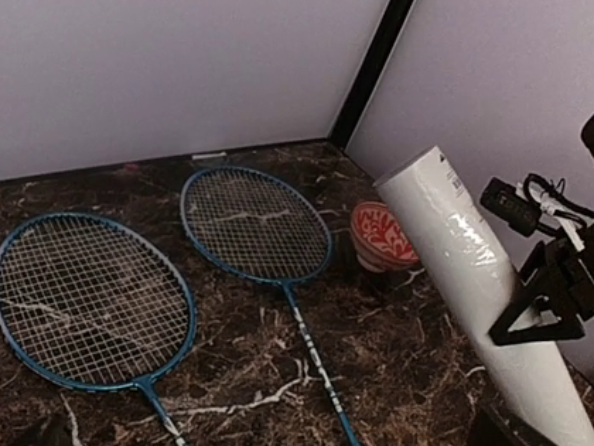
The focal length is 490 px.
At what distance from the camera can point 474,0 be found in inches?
28.91

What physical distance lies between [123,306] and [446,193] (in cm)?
32.4

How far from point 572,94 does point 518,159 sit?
0.144 metres

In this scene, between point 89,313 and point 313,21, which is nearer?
point 89,313

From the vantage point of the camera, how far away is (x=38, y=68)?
0.496 metres

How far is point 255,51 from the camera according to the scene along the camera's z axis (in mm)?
705

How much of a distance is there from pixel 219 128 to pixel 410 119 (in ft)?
1.200

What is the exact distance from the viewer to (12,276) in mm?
431

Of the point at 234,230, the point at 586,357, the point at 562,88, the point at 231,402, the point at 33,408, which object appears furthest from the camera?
the point at 586,357

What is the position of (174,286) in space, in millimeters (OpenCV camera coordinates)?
(-132, 70, 513)

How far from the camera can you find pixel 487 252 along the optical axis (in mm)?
379

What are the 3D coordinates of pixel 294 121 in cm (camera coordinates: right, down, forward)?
(-0.3, -18.8, 88.3)

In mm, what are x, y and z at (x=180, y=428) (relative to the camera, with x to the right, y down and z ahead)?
(-99, 181, 393)

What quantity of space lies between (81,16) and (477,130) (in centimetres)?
64.7

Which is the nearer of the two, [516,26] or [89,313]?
[89,313]

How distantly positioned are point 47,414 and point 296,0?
25.15 inches

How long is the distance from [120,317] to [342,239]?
0.345 metres

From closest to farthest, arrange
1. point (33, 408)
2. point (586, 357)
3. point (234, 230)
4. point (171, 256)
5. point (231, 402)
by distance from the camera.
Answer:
point (33, 408)
point (231, 402)
point (171, 256)
point (234, 230)
point (586, 357)

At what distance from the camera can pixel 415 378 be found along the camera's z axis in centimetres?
53.4

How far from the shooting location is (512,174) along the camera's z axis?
0.762 metres

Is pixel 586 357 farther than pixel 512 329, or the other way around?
pixel 586 357

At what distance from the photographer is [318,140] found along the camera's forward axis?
0.930 m

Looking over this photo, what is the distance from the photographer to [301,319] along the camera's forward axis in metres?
0.530
